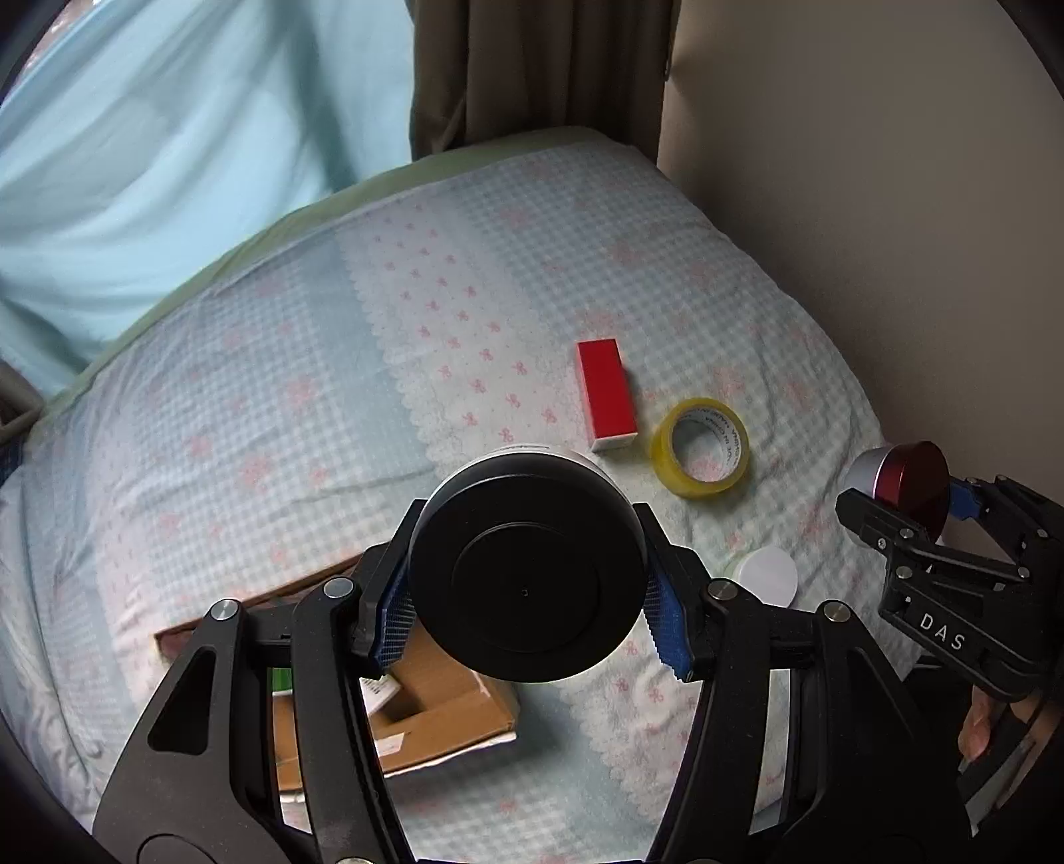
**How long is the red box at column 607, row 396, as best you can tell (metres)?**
Estimated 0.109 metres.

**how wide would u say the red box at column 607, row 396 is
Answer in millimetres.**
Close to 48 millimetres.

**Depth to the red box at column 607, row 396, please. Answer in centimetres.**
38.3 centimetres or so.

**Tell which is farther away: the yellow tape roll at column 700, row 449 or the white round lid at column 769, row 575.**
The farther one is the yellow tape roll.

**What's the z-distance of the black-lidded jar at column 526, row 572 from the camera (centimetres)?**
Somewhere near 7.3 centimetres.

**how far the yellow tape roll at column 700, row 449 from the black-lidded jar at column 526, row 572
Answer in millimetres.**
374 millimetres

